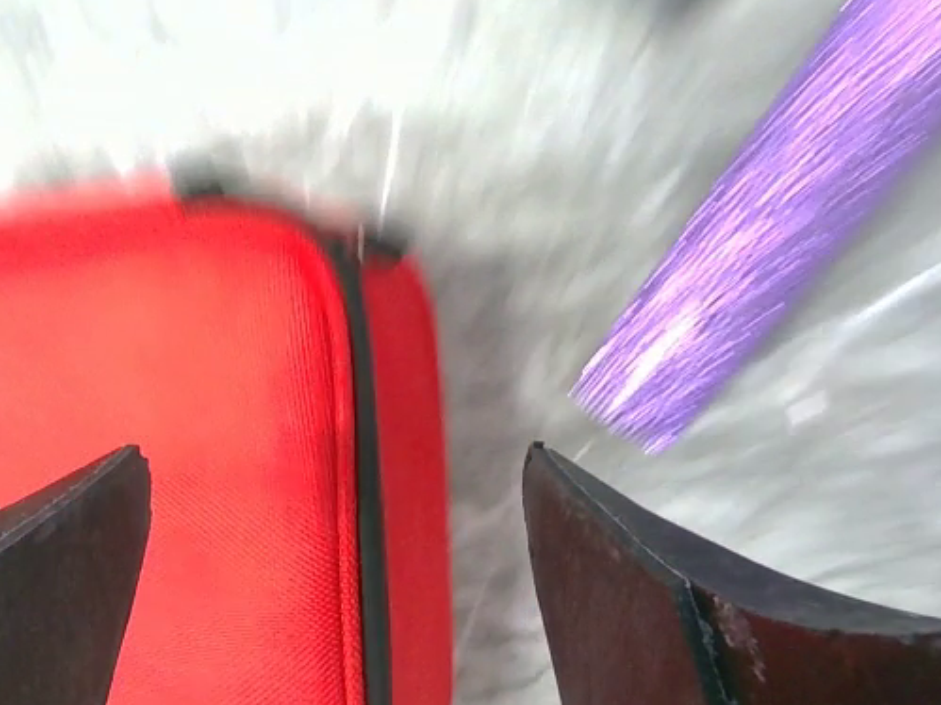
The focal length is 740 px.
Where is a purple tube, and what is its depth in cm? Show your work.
Pixel: (834, 144)
Opposite edges: (742, 149), (855, 231)
Span in the image = sqrt((855 - 742)^2 + (231 - 149)^2) = 140 px
Physical span ≈ 3.8 cm
Distance = focal length * physical span / span in the image = 740 * 3.8 / 140 = 20.1 cm
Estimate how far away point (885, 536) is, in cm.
23.1
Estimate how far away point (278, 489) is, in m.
0.189
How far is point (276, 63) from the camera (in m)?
0.287
